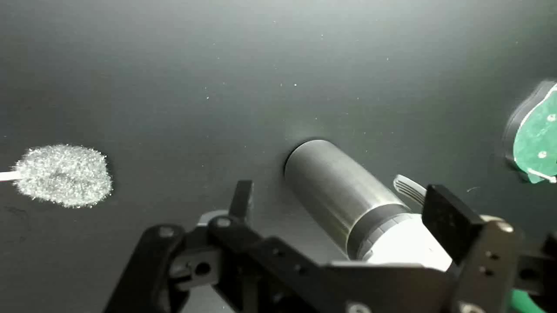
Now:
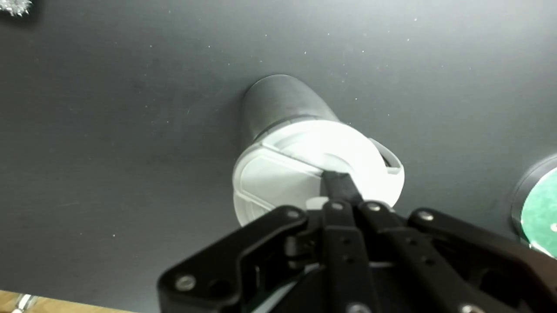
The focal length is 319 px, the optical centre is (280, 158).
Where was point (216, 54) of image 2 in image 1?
[252, 148]
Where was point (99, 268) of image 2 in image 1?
out of view
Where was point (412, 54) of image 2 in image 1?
[394, 83]
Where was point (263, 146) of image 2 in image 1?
[372, 253]
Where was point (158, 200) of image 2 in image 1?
hidden
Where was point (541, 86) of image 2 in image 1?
[495, 61]
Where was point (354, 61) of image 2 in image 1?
[354, 107]
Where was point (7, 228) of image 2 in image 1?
out of view
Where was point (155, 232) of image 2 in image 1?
hidden
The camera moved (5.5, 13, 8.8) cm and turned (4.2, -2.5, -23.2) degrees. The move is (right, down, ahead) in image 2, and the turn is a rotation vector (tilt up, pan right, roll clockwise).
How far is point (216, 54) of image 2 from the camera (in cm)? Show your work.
In image 1: (252, 148)
Lens distortion: small
Corrected for the turn = (252, 148) rotated by (-4.2, 2.5, 23.2) degrees = (267, 163)
Parallax in y = 163 - 54 = 109 px
Pixels from centre = 163 - 158 = 5 px
Depth = (focal length · move down - pixels from centre · move ahead) / parallax = (319 · 13 - 5 · 8.8) / 109 = (4147 - 44) / 109 = 4103 / 109 = 37.6 cm
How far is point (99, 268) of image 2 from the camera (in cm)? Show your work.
In image 1: out of view, so can't triangulate
Depth ≈ 45.6 cm
